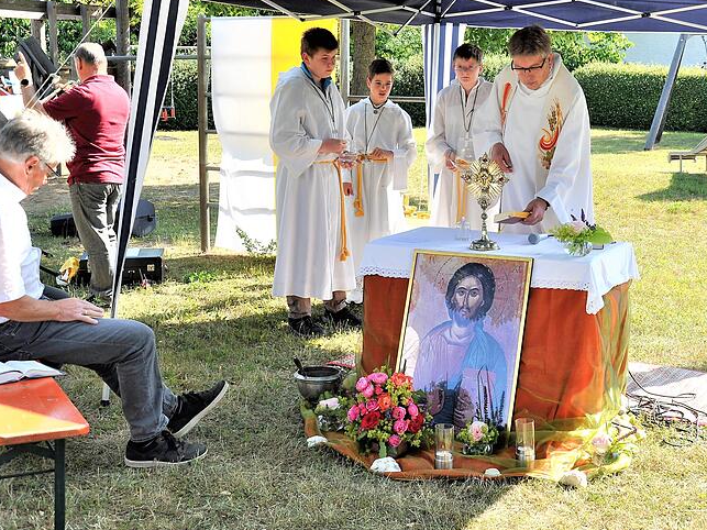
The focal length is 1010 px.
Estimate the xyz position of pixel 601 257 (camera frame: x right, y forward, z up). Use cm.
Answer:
(114, 466, 3)

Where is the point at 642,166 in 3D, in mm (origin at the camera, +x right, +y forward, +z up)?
(4859, 17037, 1655)

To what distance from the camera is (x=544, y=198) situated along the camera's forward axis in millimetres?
5392

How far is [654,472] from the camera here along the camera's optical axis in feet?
14.8

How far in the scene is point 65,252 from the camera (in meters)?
9.58

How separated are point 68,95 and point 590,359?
4656 mm

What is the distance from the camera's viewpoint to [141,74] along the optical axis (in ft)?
16.1

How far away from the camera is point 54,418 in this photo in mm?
3504

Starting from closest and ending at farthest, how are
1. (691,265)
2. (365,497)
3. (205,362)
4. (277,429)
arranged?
1. (365,497)
2. (277,429)
3. (205,362)
4. (691,265)

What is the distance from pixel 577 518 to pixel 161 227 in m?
8.08

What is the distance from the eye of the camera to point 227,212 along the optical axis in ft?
31.6

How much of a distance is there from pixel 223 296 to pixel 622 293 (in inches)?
146

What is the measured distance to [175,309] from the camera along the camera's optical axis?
24.5ft

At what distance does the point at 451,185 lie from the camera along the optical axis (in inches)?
292

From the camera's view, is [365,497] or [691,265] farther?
[691,265]

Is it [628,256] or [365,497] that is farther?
[628,256]

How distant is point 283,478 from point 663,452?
1.78m

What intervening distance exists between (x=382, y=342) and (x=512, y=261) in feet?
2.66

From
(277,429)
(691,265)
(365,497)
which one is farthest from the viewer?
(691,265)

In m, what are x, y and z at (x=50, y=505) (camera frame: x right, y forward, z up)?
(-1.22, 4.04, -0.97)

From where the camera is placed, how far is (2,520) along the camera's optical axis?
3.89 meters

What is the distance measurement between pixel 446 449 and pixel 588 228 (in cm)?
132
